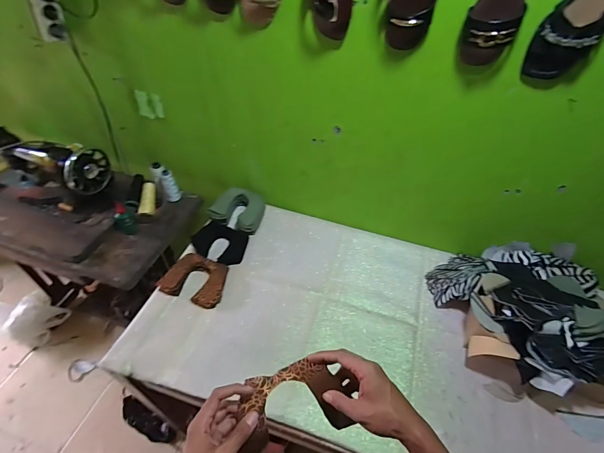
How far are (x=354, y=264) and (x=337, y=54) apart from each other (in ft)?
1.85

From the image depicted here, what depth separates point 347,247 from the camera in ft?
3.41

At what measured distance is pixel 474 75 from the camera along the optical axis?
651 mm

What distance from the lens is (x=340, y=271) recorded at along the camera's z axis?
38.47 inches

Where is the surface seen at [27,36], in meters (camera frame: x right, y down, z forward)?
(-0.796, -0.554, 1.029)

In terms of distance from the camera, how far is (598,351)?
25.58 inches

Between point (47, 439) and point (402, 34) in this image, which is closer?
point (402, 34)

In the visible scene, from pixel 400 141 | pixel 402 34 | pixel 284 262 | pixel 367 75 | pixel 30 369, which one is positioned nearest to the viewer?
pixel 402 34

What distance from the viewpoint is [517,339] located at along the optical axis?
28.30 inches

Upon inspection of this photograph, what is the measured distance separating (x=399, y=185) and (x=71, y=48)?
0.97 meters

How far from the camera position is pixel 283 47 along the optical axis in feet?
2.56

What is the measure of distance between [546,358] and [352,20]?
0.80 meters

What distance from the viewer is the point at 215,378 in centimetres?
81.5

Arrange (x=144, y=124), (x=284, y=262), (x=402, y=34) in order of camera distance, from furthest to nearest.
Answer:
1. (x=144, y=124)
2. (x=284, y=262)
3. (x=402, y=34)

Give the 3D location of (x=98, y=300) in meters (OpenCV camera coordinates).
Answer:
(-0.997, 0.362, 1.745)

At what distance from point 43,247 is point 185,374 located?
0.57 metres

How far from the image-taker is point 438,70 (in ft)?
2.21

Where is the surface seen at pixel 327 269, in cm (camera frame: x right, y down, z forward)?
(7.7, 12.4, 98.0)

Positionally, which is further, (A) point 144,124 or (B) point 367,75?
(A) point 144,124

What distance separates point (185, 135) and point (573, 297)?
46.01 inches

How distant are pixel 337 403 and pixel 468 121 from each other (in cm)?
64.3

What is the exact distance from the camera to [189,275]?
983 millimetres
